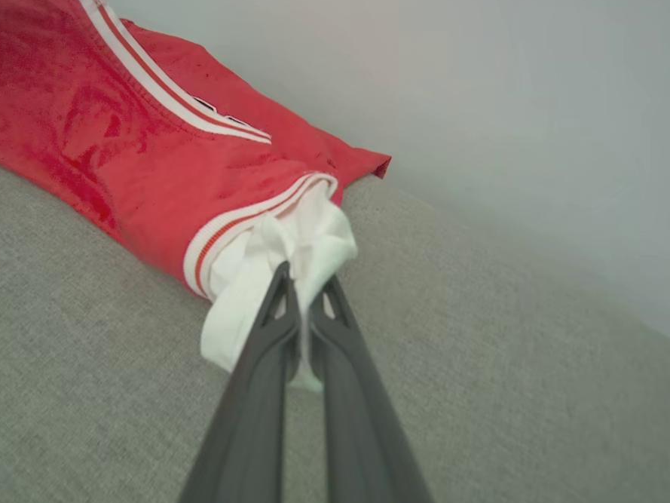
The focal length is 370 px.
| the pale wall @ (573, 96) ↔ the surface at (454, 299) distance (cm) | 25.1 |
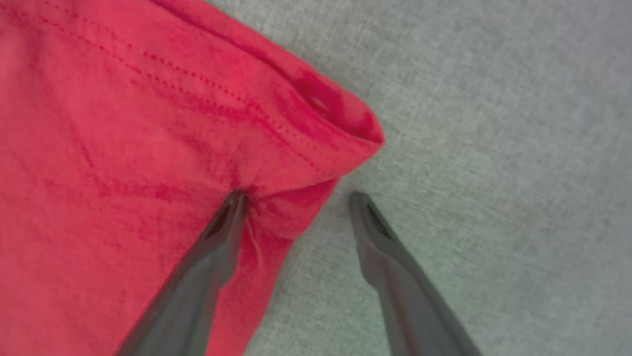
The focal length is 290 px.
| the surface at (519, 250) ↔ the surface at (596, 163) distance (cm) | 4.0 |
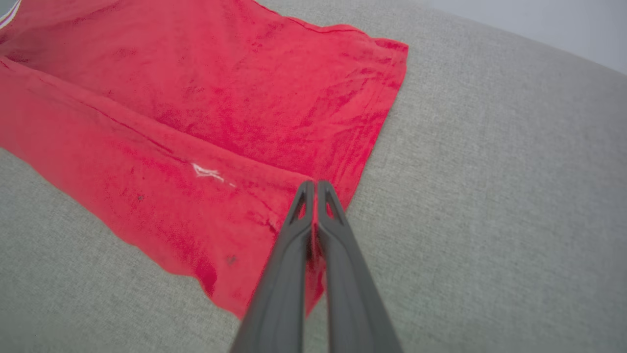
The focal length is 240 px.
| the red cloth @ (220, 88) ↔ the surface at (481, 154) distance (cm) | 21.6 |
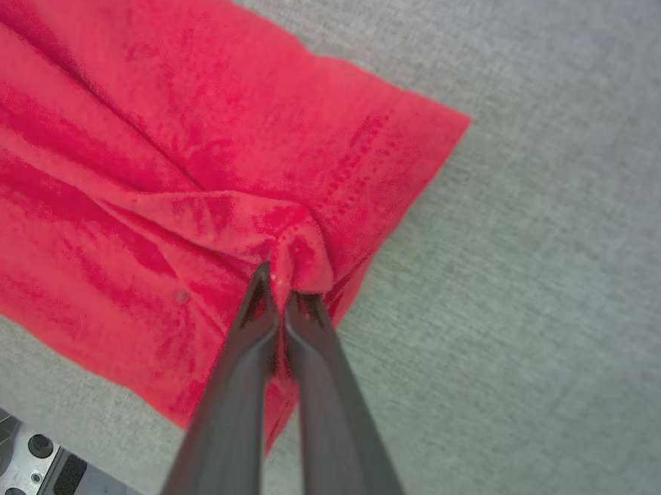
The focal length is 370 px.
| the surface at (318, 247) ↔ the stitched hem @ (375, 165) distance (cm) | 2.7 |
